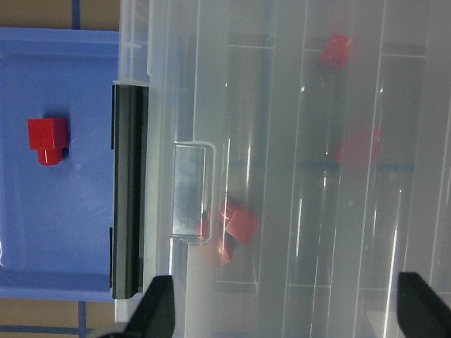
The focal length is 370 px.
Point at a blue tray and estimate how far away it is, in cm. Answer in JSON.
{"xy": [47, 227], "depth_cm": 47.7}
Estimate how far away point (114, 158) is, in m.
0.290
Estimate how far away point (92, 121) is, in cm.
46.3
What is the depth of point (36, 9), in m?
0.449
